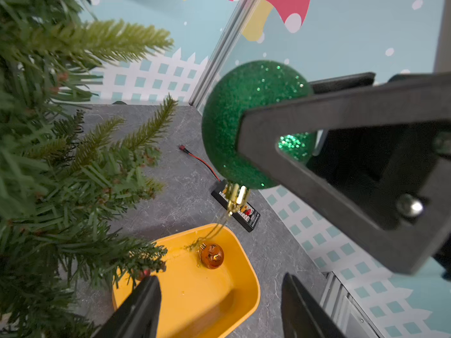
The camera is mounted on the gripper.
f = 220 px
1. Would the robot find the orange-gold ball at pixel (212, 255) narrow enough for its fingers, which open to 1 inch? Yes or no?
No
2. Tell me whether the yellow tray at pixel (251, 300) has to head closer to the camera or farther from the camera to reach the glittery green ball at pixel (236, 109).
Closer
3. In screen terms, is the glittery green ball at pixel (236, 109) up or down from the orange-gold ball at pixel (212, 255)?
Up
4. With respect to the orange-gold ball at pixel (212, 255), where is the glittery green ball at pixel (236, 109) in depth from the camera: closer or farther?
Closer
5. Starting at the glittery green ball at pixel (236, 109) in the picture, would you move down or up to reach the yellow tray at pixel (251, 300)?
Down
